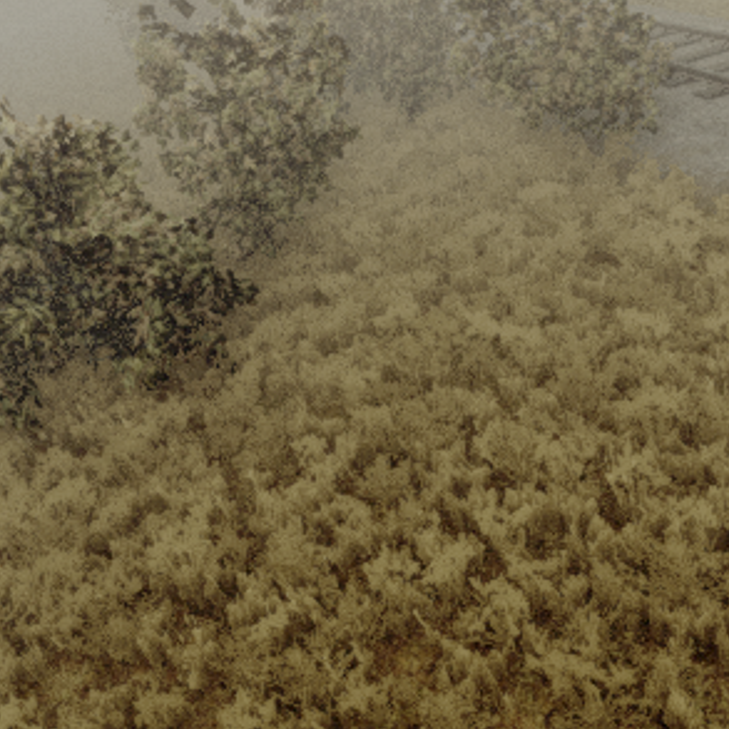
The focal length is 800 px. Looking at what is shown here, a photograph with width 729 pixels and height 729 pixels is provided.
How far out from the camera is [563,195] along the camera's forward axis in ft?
38.1

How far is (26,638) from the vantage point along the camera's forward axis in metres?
6.75

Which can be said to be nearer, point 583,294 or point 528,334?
point 528,334

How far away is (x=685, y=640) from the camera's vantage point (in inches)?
217

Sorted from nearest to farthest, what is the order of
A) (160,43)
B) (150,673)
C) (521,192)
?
(150,673), (160,43), (521,192)

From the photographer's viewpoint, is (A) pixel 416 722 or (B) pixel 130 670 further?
(B) pixel 130 670

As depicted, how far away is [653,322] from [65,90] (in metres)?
26.9

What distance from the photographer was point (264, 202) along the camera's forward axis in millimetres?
11118

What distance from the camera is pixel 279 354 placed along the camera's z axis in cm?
950

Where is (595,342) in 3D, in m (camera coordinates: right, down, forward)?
(2.44, -0.27, 8.42)

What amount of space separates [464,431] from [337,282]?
3563 mm

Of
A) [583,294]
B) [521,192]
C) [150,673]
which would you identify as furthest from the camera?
[521,192]

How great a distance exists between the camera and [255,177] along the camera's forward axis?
35.6ft

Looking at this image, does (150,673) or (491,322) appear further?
(491,322)

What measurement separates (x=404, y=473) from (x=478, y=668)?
2048 millimetres

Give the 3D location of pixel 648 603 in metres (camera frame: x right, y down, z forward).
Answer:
(1.99, 1.64, 5.79)

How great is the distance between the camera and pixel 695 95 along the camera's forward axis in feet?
41.1

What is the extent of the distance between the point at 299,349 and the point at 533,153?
237 inches

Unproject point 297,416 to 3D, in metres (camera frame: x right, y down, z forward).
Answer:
(-0.69, 0.50, 8.30)

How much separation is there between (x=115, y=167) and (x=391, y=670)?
5.98 metres

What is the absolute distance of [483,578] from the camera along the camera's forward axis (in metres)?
6.52

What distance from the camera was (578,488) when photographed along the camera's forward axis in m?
6.67

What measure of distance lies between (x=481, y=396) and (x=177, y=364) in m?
3.95
